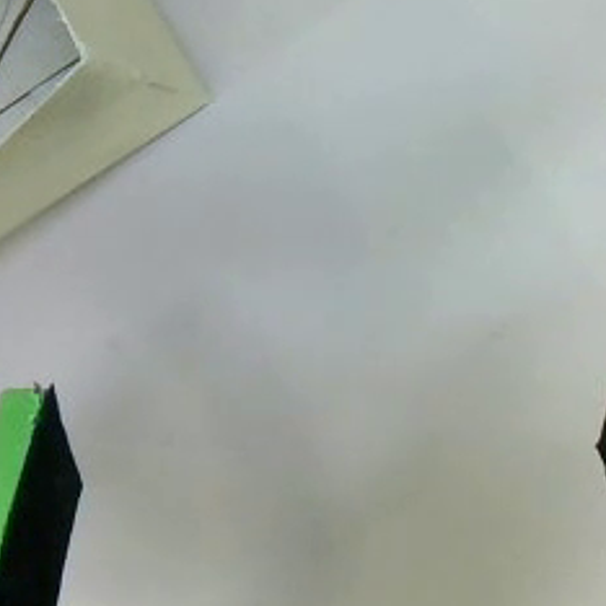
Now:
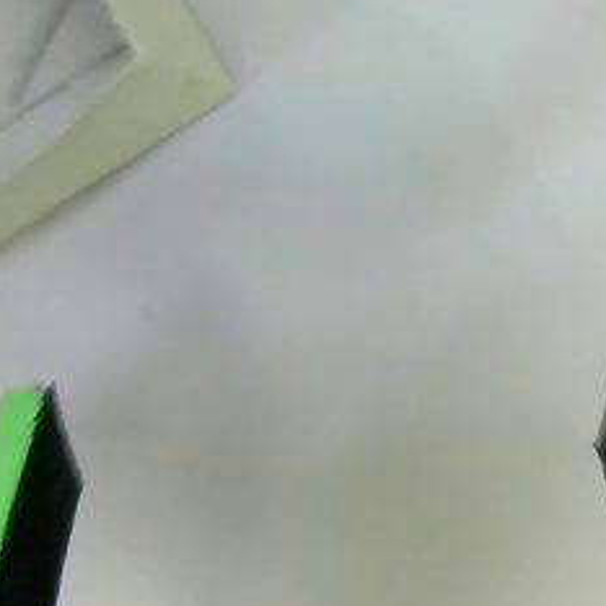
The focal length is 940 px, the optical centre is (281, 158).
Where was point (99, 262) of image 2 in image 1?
[65, 286]
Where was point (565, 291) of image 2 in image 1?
[569, 313]
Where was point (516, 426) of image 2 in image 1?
[517, 458]
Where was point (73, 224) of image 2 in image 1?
[37, 244]
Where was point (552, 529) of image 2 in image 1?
[557, 568]
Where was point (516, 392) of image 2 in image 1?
[517, 422]
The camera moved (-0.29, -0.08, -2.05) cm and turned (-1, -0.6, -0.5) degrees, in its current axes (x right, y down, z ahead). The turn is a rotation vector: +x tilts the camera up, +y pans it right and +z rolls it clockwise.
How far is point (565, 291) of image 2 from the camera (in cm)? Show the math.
Same point in image 1: (569, 313)
Lens distortion: too large to triangulate
Depth by eye ≈ 25.4 cm
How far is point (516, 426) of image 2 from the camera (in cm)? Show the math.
Same point in image 1: (517, 458)
Lens distortion: too large to triangulate
Depth by eye ≈ 25.4 cm
